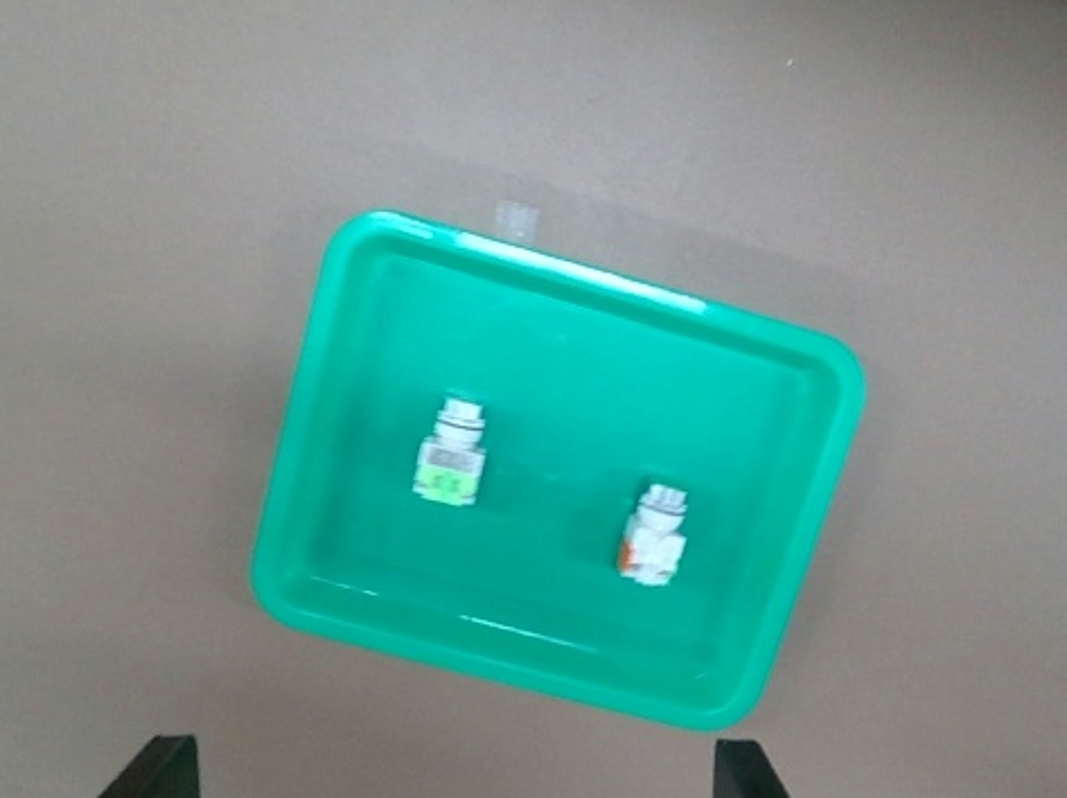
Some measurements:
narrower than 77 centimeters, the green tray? yes
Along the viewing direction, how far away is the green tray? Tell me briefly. Roughly 54.9 centimeters.
